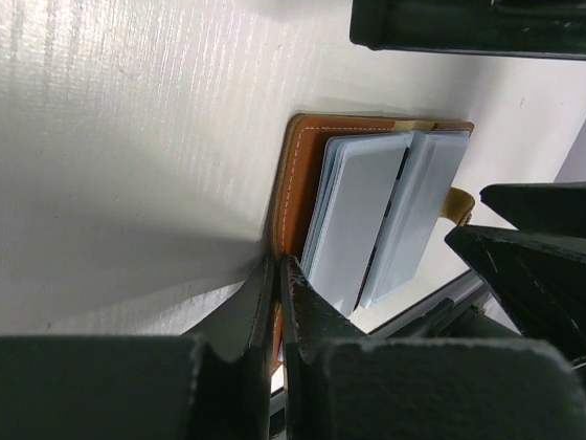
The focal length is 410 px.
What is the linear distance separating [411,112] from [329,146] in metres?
0.069

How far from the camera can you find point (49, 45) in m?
0.075

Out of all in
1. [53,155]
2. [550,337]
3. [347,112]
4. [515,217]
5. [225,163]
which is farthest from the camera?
[515,217]

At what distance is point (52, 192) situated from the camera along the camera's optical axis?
8.7 cm

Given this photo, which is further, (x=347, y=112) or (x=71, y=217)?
(x=347, y=112)

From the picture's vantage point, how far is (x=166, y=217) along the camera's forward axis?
0.112 m

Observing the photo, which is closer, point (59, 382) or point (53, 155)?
point (59, 382)

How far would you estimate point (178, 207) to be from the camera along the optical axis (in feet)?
0.373

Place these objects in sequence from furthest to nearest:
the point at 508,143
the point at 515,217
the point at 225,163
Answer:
the point at 508,143
the point at 515,217
the point at 225,163

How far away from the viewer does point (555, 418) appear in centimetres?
3.4

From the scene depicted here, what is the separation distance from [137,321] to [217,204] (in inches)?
1.60

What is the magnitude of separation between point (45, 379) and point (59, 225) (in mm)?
65

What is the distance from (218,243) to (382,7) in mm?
79

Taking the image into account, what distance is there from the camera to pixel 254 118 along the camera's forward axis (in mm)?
122

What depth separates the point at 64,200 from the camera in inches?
3.54

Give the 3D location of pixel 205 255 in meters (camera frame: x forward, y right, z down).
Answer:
(0.130, -0.026, 0.011)

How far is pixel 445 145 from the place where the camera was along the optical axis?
21.3 centimetres

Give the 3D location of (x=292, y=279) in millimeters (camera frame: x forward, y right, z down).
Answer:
(120, 0, 16)

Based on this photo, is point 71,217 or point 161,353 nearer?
point 161,353

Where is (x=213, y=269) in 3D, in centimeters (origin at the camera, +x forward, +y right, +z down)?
(13.5, -2.5, 1.6)

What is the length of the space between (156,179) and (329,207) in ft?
0.230

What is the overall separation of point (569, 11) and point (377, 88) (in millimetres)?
75

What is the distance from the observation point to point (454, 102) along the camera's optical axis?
0.228 m
